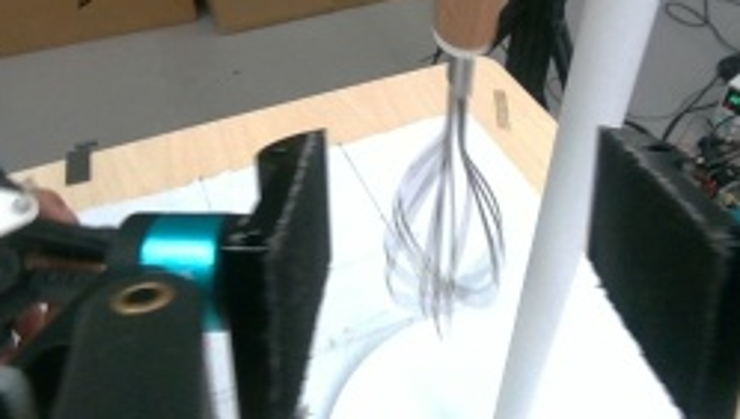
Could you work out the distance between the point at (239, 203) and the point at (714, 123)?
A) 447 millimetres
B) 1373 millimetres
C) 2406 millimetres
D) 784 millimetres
B
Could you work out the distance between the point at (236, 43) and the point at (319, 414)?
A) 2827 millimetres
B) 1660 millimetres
B
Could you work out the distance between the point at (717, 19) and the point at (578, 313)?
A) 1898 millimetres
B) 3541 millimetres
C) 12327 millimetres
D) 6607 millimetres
A
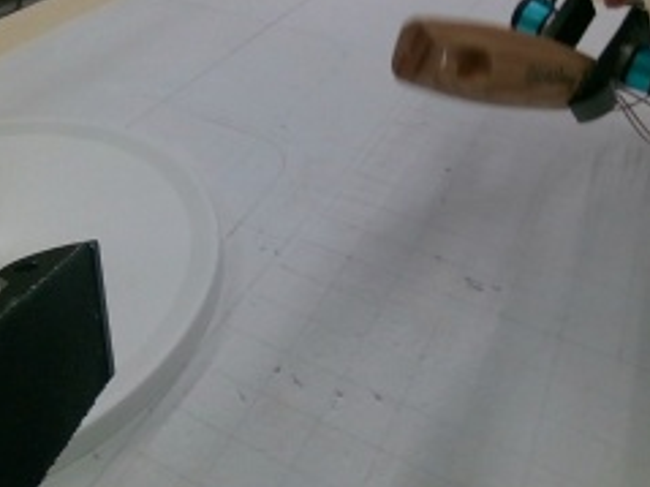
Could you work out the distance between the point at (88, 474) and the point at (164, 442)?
25 millimetres
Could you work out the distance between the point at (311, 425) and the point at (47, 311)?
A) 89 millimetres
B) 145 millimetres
B
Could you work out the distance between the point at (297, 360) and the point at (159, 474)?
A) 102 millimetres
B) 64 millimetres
B
